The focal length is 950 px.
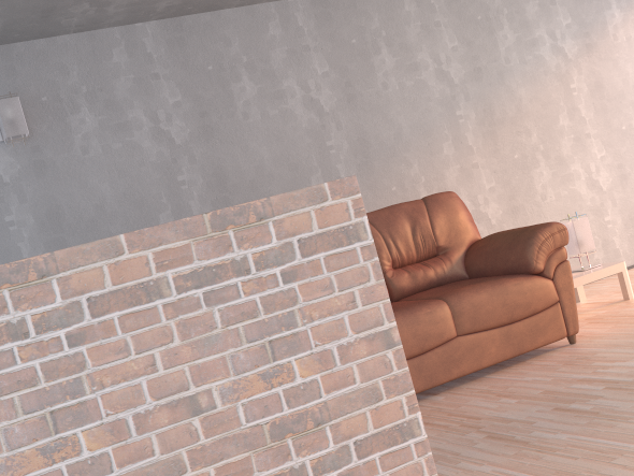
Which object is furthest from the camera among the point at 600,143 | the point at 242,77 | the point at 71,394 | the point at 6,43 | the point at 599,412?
the point at 600,143

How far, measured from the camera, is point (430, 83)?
22.2ft

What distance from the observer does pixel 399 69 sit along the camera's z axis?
668 cm

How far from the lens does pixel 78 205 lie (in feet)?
19.0

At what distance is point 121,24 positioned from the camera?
5.94 metres

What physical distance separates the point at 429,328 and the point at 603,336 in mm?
1020

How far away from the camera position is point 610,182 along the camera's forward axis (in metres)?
7.29

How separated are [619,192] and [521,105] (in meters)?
1.08

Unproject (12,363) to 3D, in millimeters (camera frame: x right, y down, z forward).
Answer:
(-658, 273, 2089)

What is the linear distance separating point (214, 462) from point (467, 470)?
1326 millimetres

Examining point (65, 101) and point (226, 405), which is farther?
point (65, 101)

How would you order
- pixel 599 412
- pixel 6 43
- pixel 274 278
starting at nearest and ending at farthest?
1. pixel 274 278
2. pixel 599 412
3. pixel 6 43

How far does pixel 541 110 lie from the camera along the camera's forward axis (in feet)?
23.3

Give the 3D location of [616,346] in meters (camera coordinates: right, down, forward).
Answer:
(1.47, 0.53, 4.61)

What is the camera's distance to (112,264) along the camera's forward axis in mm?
2188

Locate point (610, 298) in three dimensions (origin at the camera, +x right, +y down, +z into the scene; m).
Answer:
(1.92, 0.39, 6.13)

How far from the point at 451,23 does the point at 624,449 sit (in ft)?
14.7

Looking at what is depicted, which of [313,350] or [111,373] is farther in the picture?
[313,350]

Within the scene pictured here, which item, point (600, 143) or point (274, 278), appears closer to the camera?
point (274, 278)

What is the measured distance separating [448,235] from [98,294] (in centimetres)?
358

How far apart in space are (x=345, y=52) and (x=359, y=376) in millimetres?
4460

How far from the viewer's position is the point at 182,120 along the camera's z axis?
6.07 meters

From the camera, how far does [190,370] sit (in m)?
2.23
